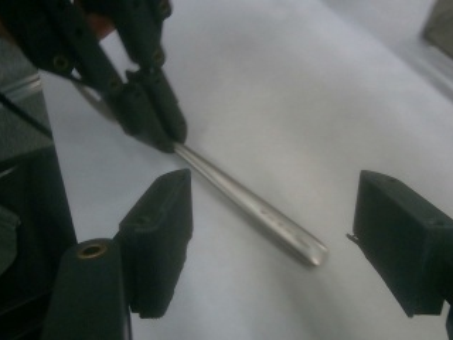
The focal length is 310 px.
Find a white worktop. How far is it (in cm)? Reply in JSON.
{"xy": [343, 106], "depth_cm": 18.8}
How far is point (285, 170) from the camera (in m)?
0.171
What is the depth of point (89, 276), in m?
0.058
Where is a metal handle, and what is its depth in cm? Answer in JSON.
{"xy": [251, 206], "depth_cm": 16.2}
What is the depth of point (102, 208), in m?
0.171
